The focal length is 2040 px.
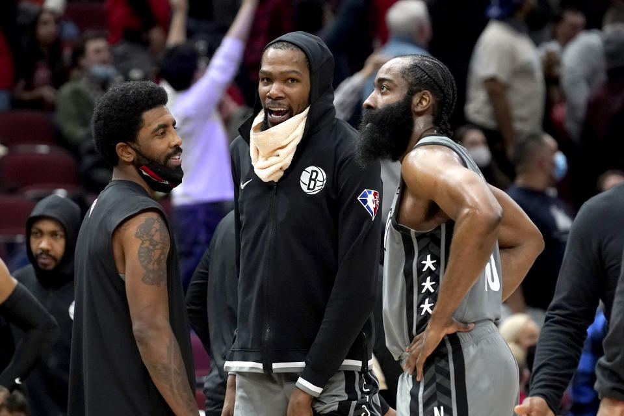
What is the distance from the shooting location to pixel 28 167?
1939cm

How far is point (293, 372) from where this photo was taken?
25.6 feet

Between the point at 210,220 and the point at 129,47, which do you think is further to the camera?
the point at 129,47

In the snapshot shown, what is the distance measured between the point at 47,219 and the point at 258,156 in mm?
3518

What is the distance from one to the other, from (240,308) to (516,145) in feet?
31.6

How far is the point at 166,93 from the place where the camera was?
28.1 ft

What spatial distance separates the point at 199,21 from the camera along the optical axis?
2248 cm

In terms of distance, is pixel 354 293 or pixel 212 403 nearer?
pixel 354 293

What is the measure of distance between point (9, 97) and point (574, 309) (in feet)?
48.2

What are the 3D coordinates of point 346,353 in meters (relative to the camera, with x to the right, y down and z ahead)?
(0.13, 0.55, 7.71)

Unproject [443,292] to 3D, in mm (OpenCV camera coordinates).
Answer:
(449, 290, 6969)

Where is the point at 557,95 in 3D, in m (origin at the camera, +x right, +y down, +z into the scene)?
(2.68, -1.22, 22.27)

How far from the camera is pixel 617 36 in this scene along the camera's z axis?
20.0 m

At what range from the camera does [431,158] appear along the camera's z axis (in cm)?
712

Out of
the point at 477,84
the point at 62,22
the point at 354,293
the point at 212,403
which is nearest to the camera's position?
the point at 354,293

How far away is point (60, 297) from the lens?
436 inches

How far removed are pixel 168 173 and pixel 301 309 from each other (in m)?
0.87

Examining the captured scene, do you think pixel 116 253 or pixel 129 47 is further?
pixel 129 47

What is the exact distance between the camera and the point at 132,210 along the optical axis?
7812mm

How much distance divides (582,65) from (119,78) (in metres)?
4.82

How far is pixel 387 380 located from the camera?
1002cm

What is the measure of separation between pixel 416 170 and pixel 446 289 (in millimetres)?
453

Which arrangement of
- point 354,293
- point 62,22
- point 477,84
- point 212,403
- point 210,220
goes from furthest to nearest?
point 62,22 → point 477,84 → point 210,220 → point 212,403 → point 354,293
